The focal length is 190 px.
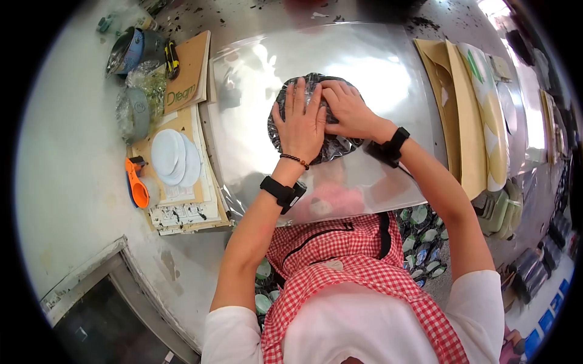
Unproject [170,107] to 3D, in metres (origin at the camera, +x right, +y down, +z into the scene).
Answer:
(-0.330, -0.205, 0.358)

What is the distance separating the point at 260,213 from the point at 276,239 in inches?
9.68

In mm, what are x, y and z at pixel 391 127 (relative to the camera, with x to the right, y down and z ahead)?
(157, -105, 282)

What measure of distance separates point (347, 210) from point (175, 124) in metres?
0.508

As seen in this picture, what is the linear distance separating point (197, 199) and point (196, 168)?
0.265ft

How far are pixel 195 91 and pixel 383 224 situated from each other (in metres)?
0.538

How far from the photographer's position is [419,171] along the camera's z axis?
0.831 feet

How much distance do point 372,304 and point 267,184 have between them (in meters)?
0.246

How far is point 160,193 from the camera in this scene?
1.436ft

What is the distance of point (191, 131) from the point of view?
0.378 meters

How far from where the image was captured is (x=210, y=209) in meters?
0.426

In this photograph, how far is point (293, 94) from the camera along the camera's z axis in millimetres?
318

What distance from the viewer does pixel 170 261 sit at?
0.512 meters

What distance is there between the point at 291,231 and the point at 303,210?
0.120 m

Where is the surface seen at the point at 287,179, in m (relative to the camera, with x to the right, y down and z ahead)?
(-0.023, -0.015, 0.319)

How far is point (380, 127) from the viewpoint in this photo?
0.924ft

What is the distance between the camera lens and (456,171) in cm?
33.4

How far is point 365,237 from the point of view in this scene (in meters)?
0.377
